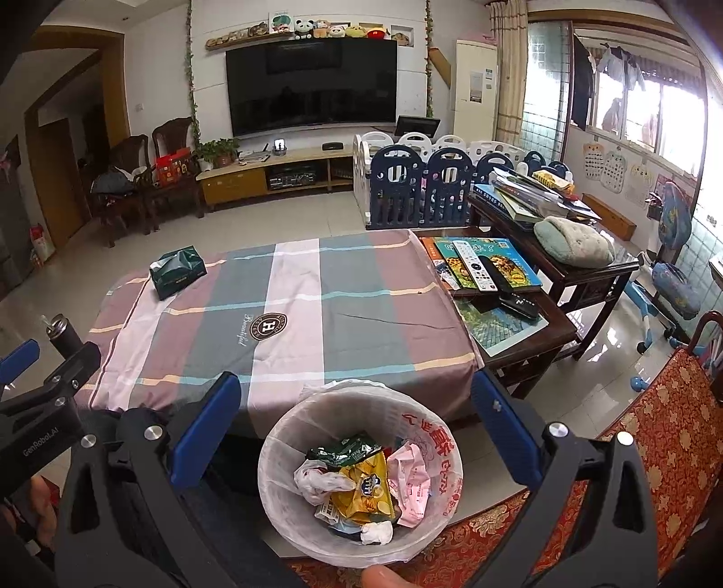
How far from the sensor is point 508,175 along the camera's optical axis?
2.768 ft

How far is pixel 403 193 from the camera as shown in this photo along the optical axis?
1.774 m

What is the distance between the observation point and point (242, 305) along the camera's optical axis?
1.976 ft

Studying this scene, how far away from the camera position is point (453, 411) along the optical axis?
47.6 centimetres

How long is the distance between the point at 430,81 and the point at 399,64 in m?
0.421

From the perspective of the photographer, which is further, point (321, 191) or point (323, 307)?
point (321, 191)

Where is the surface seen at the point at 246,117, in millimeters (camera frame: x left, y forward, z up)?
(1109, 2186, 1733)

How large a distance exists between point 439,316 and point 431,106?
2.940 meters

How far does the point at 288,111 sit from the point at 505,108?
7.357 ft

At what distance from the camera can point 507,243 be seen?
2.508ft

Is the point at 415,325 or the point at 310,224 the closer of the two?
the point at 415,325

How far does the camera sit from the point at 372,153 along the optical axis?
7.194ft

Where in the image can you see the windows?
(650, 109)

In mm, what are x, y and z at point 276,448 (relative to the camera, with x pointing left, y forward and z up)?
(121, 353, -230)

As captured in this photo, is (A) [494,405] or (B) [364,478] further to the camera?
(B) [364,478]

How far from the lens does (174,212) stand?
2455 mm

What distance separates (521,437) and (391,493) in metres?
0.385

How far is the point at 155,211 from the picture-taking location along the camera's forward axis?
2.159 m
